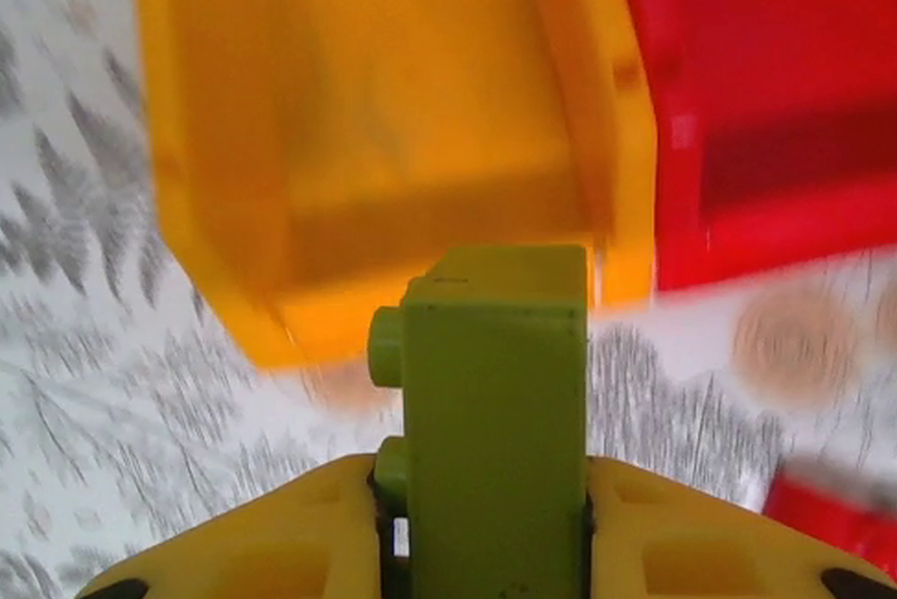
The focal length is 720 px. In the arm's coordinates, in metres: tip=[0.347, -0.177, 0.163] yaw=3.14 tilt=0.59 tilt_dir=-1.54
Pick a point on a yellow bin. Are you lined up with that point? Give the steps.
Yellow bin: pixel (196, 159)
Where the gripper would land: (482, 496)
Gap right in the picture: about -0.071 m
Gap up in the picture: about 0.065 m
Picture right, in the arm's axes = (cos(yaw), sin(yaw)) = (cos(3.14), sin(3.14)) = (-1.000, 0.002)
Picture up, in the arm's axes = (-sin(yaw), cos(yaw)) = (-0.002, -1.000)
Move = gap right * picture right + gap up * picture up = -0.071 * (-1.000, 0.002) + 0.065 * (-0.002, -1.000) = (0.071, -0.065) m
New position = tip + move = (0.347, -0.177) + (0.071, -0.065) = (0.418, -0.242) m
Length of the move = sqrt(0.071^2 + (-0.065)^2) = 0.096 m
Lined up (within 0.02 m)? 0.096 >= 0.02, so no
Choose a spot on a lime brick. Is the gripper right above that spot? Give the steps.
Lime brick: pixel (496, 397)
Where the gripper would land: (482, 496)
Gap right in the picture: about 0.002 m
Gap up in the picture: about 0.014 m
Picture right, in the arm's axes = (cos(yaw), sin(yaw)) = (cos(3.14), sin(3.14)) = (-1.000, 0.002)
Picture up, in the arm's axes = (-sin(yaw), cos(yaw)) = (-0.002, -1.000)
Move = gap right * picture right + gap up * picture up = 0.002 * (-1.000, 0.002) + 0.014 * (-0.002, -1.000) = (-0.002, -0.014) m
New position = tip + move = (0.347, -0.177) + (-0.002, -0.014) = (0.345, -0.191) m
Length of the move = sqrt((-0.002)^2 + (-0.014)^2) = 0.014 m
Lined up (within 0.02 m)? 0.014 < 0.02, so yes
